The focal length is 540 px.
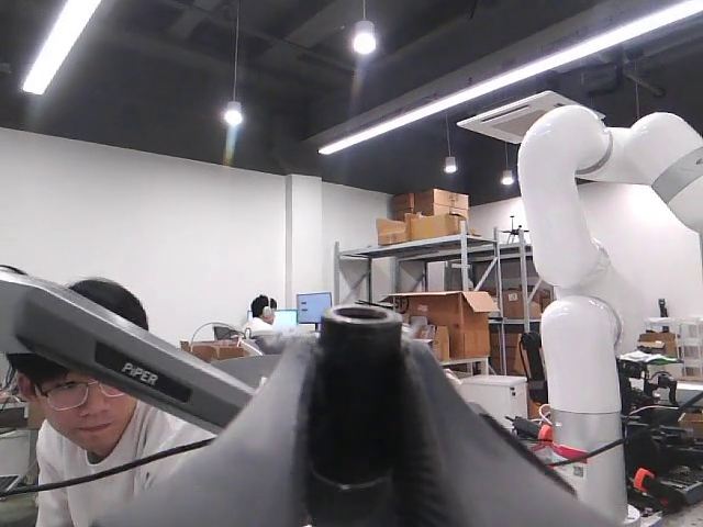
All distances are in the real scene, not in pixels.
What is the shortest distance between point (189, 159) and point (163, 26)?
3.193ft

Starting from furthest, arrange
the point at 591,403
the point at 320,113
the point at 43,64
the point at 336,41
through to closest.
the point at 320,113 > the point at 336,41 > the point at 43,64 > the point at 591,403

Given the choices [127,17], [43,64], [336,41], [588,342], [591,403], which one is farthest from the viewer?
[336,41]

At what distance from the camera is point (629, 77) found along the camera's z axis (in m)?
4.108

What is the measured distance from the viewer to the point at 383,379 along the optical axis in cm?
10.7

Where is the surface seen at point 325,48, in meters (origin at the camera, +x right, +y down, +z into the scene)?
(-0.223, -1.437, 4.086)

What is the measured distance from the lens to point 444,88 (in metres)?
3.921

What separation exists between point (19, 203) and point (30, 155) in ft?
1.099

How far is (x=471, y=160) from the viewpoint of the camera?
5920 millimetres

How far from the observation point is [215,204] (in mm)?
4246

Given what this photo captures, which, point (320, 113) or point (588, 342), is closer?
point (588, 342)

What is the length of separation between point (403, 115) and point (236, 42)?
132.5cm

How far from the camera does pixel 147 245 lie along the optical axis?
12.540ft

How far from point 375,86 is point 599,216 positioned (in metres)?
2.411

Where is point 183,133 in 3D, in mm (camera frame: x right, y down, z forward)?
(-1342, -820, 4222)

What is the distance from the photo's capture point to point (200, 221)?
4.130m

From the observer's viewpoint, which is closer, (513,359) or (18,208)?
(18,208)

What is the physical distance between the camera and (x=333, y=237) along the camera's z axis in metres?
4.923

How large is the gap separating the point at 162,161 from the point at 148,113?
0.384 metres

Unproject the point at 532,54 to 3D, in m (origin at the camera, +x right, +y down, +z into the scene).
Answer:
(1.102, -1.142, 3.356)

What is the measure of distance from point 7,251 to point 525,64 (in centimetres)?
332.8

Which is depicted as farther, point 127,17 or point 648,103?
point 648,103

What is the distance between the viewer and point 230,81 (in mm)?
4367
